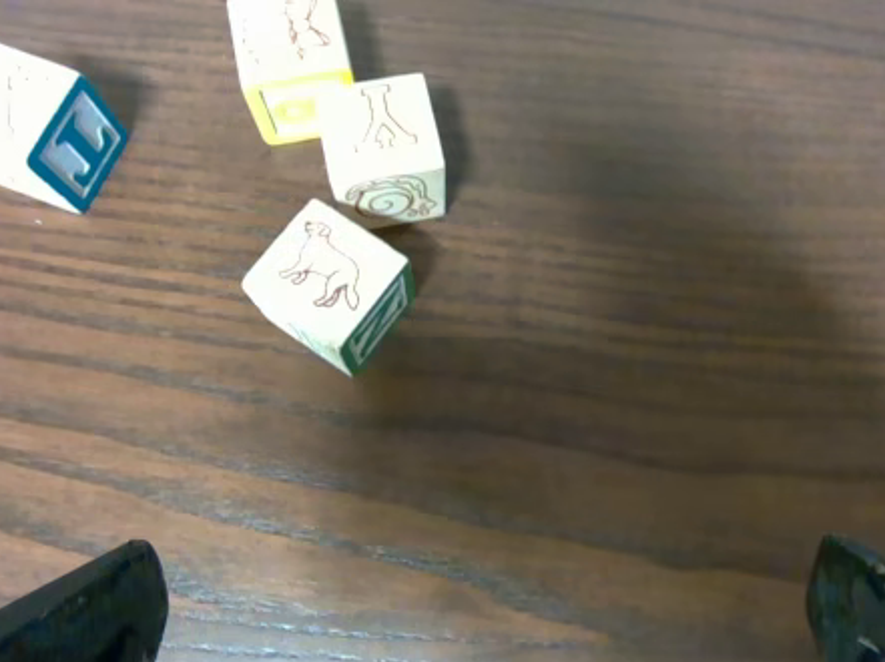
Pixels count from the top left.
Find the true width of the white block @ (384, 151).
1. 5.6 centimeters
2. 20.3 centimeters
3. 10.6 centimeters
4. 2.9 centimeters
4
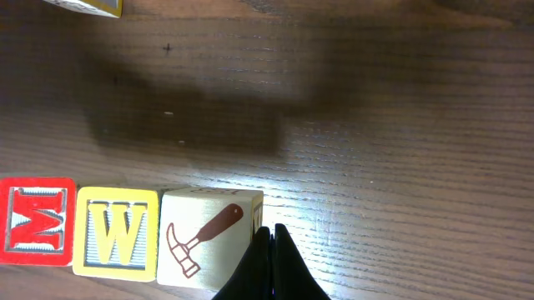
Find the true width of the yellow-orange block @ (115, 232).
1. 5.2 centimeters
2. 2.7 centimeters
2
